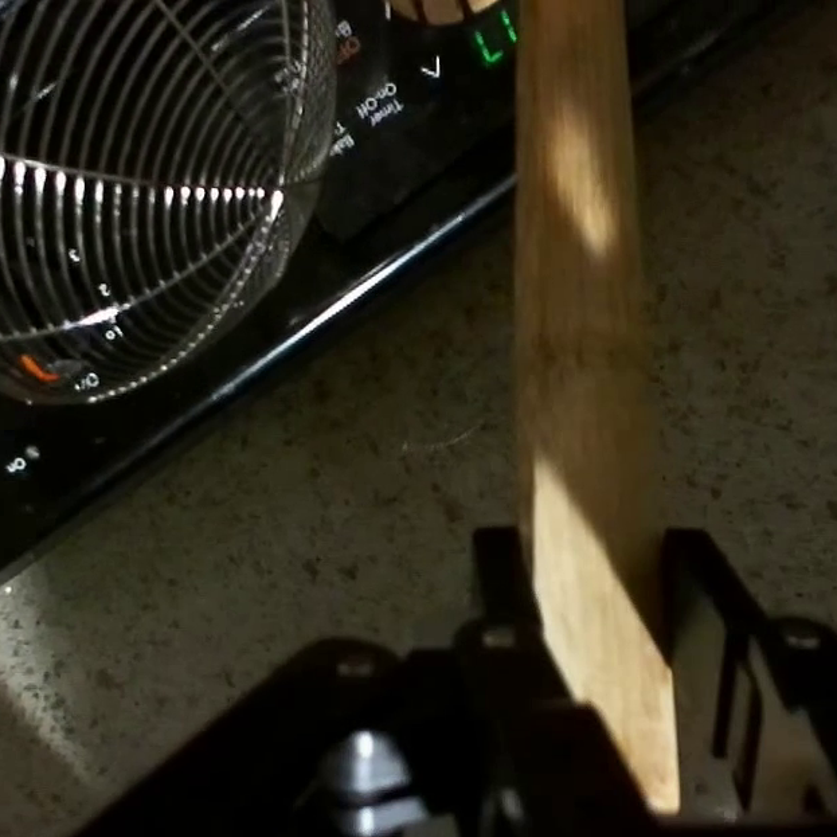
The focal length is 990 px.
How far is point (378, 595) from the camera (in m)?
0.49
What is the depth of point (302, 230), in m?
0.40
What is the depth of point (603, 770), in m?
0.09
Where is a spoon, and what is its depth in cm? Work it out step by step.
Location: (575, 309)
Edge pixels: (514, 410), (652, 402)
Size in the image = √((652 − 514)² + (410 − 402)²) = 138 px
Physical size ≈ 2.4 cm
Distance = focal length × physical size / size in the image = 990 × 2.4 / 138 = 17.2 cm
